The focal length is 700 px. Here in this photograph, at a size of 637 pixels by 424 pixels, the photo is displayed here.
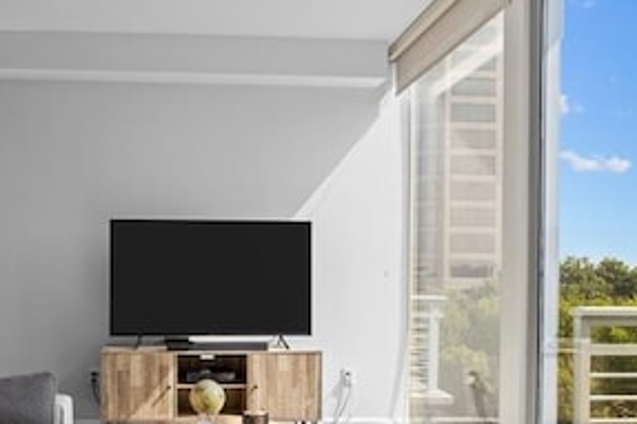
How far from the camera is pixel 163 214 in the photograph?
15.8ft

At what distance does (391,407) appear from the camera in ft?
16.6

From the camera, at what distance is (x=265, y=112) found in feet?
16.6

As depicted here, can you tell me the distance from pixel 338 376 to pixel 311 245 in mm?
968

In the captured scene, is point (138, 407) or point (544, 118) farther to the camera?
point (138, 407)

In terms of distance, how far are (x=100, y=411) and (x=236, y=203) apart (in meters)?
1.73

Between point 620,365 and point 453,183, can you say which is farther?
point 453,183

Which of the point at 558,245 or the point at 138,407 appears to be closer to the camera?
the point at 558,245

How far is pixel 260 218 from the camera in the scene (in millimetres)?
4993

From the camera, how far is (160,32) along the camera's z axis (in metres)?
4.65

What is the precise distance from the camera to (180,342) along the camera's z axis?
177 inches

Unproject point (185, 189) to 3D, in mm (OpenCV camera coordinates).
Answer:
(-951, -153, 4869)

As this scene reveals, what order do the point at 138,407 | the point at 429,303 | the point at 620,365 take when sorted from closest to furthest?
the point at 620,365, the point at 138,407, the point at 429,303

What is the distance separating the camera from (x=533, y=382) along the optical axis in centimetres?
343

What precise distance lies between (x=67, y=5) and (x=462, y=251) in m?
2.81

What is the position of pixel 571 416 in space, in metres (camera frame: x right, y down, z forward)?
(1.09, 0.91, 3.25)

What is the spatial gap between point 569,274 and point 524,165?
561 millimetres

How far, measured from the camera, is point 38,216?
459 centimetres

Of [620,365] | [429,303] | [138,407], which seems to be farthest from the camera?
[429,303]

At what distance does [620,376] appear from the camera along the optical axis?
303 cm

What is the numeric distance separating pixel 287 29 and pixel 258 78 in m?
0.37

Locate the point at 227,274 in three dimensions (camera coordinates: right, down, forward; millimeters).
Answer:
(-615, 416, 4582)

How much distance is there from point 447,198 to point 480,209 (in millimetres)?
411
